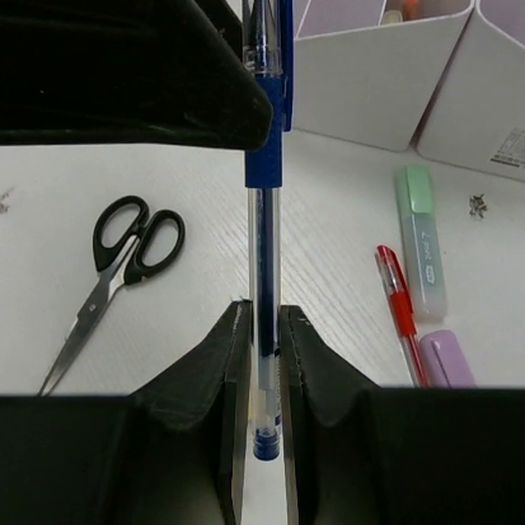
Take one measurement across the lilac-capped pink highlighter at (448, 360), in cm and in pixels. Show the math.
Actual size ≈ 2.5 cm
Edges: (424, 369), (463, 356)
Size in the image = √((463 - 424)² + (369 - 356)²) = 41 px
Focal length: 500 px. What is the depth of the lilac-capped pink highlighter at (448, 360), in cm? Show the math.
Distance = focal length × actual size / size in the image = 500 × 2.5 / 41 = 30.5 cm
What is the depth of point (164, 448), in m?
0.045
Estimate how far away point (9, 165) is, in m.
0.389
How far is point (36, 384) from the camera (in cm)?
31.6
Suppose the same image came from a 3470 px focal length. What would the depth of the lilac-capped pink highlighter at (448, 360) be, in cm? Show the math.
Distance = focal length × actual size / size in the image = 3470 × 2.5 / 41 = 211.6 cm
